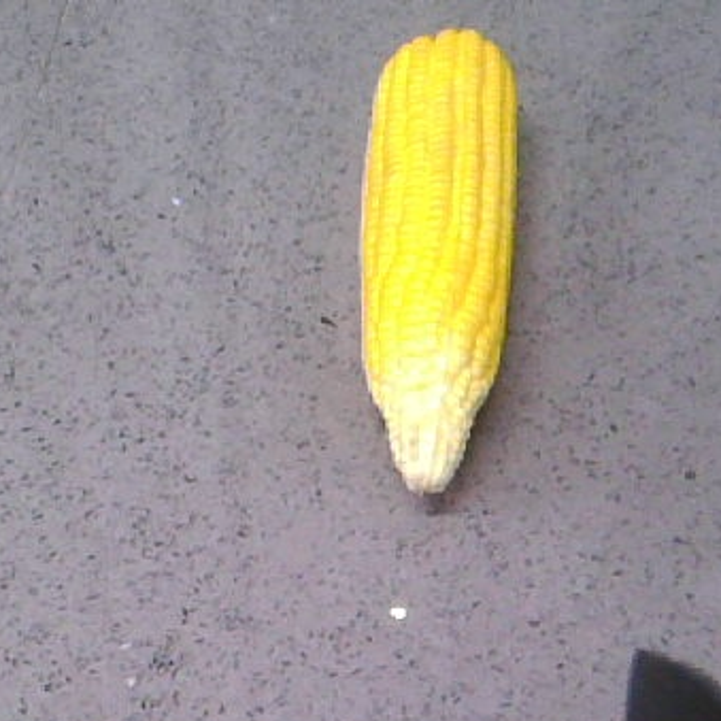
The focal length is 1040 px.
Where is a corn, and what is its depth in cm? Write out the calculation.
Location: (445, 105)
Endpoints: (362, 261), (511, 261)
Span in the image = 511 − 362 = 149 px
True span ≈ 4.5 cm
Distance from the camera = focal length × true span ÷ span in the image = 1040 × 4.5 ÷ 149 = 31.4 cm
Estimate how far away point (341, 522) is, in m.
0.310
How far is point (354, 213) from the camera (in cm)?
38.2
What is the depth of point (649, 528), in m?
0.308
